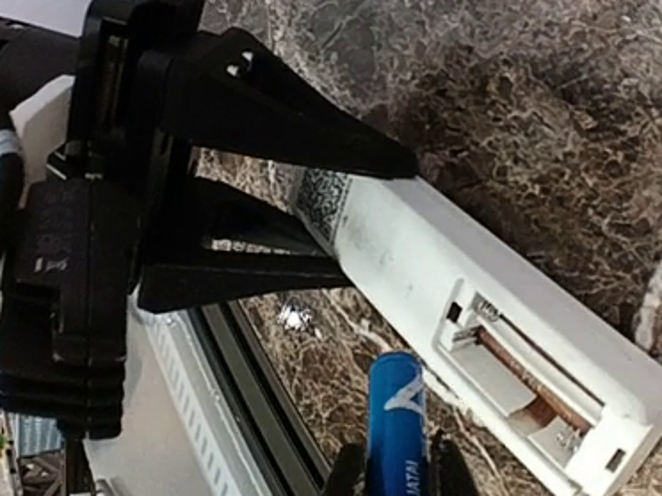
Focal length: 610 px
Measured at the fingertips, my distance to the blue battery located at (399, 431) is 0.7 centimeters.
